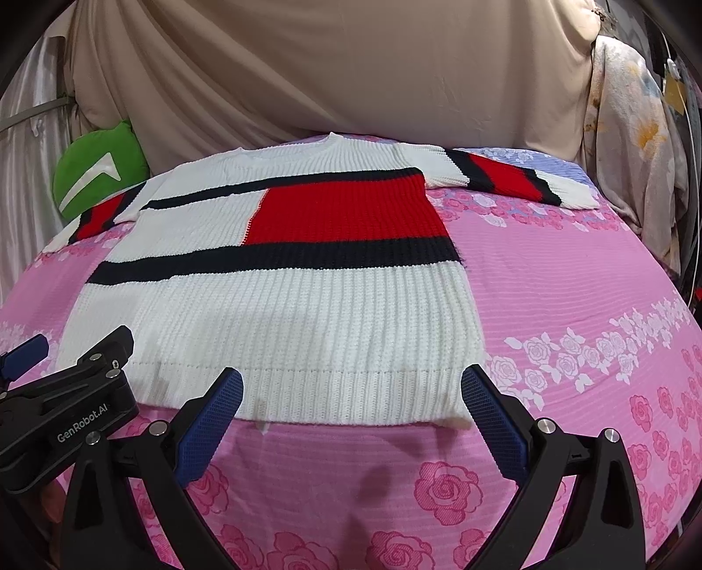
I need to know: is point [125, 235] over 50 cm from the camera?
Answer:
No.
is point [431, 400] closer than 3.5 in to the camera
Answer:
No.
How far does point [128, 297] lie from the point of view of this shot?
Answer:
20.2 cm.
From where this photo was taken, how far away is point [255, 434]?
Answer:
14.0 cm.
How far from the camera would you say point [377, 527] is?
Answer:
10.4 cm.
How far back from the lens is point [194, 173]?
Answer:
39.8 cm.
